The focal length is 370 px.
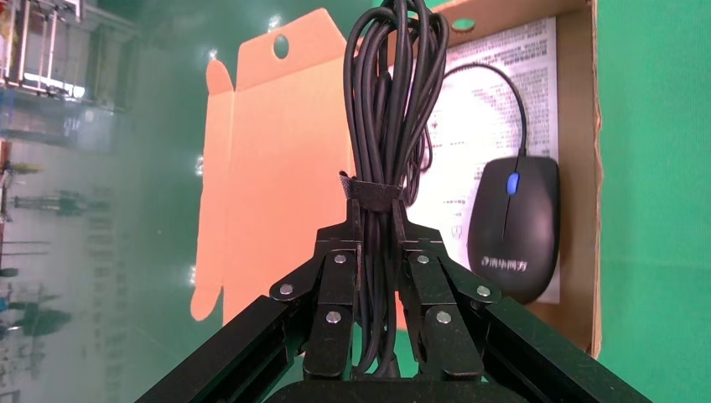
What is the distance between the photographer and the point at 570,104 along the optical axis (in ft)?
0.81

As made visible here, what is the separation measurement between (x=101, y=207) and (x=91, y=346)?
310 millimetres

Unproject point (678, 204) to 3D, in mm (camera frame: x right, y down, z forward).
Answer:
(187, -1, 210)

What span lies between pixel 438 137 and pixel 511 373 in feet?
0.78

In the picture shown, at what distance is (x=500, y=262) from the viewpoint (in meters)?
0.26

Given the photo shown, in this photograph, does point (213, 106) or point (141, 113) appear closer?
point (213, 106)

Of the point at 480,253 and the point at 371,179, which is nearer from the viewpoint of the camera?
the point at 371,179

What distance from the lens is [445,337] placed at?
0.09 meters

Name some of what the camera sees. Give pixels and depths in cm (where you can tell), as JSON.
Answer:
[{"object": "data cable", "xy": [390, 100]}, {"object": "mouse", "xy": [514, 227], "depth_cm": 25.5}]

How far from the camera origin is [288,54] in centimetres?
43.4

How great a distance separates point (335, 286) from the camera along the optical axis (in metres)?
0.11

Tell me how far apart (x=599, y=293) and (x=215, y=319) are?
0.46 m

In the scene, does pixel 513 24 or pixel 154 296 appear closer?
pixel 513 24

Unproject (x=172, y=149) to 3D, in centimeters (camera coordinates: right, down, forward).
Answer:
(-31.1, -9.5, 61.4)

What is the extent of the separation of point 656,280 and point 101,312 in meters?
0.94

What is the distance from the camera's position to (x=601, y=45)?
0.778ft

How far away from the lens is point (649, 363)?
0.21 metres

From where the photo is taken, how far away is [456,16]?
0.922 ft
